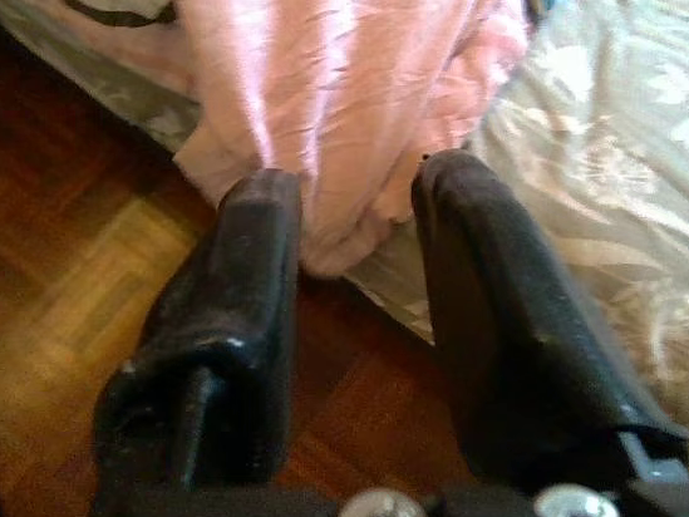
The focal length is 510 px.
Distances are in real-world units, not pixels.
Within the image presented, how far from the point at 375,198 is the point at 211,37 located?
0.16m

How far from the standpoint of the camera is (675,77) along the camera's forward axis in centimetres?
41.5

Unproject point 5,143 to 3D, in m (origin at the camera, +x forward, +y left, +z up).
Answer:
(0.813, 0.557, 0.189)

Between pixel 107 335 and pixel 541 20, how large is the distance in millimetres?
655

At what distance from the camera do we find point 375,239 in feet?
1.37

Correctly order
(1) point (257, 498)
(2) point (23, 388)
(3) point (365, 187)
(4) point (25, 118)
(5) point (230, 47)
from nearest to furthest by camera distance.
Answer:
(1) point (257, 498) < (5) point (230, 47) < (3) point (365, 187) < (2) point (23, 388) < (4) point (25, 118)

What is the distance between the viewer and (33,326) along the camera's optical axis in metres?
0.69

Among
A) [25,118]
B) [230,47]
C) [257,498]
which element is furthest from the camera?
[25,118]

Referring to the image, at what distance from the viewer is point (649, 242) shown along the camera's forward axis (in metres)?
0.38

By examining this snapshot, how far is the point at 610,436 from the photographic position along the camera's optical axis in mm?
69

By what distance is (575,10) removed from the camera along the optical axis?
1.329 feet

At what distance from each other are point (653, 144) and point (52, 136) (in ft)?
2.80

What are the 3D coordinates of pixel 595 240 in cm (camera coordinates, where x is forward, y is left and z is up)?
(37.8, -18.9, 1.4)

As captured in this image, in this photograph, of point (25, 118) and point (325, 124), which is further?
point (25, 118)

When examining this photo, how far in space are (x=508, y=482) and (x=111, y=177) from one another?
2.772 feet

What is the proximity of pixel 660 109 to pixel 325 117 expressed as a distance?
0.28 metres

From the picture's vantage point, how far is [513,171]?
374 mm

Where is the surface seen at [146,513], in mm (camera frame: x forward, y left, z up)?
(50, 20, -25)

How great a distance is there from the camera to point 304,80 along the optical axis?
1.158 feet

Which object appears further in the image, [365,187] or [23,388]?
[23,388]

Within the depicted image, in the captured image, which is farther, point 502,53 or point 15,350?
point 15,350

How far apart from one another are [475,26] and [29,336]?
679 mm

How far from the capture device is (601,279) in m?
0.38
